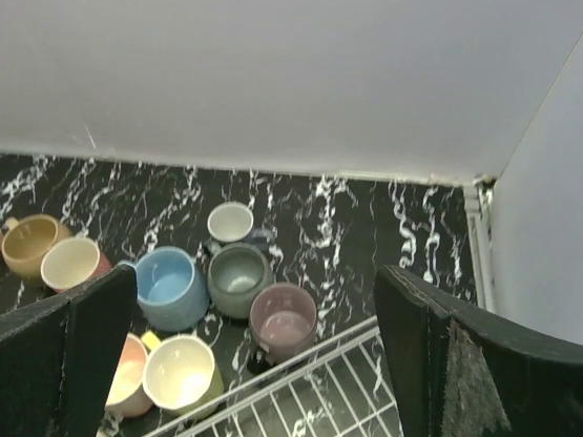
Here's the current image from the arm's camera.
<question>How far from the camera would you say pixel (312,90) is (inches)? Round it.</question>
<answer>About 26 inches.</answer>
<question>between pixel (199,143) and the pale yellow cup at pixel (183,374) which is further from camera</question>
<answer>Pixel (199,143).</answer>
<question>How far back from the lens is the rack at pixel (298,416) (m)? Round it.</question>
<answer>About 0.53 meters.</answer>
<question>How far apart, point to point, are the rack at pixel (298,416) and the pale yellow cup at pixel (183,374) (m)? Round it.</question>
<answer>About 0.17 meters.</answer>
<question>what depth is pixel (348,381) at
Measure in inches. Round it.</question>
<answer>About 22 inches.</answer>
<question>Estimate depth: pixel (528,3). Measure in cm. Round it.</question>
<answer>About 53 centimeters.</answer>
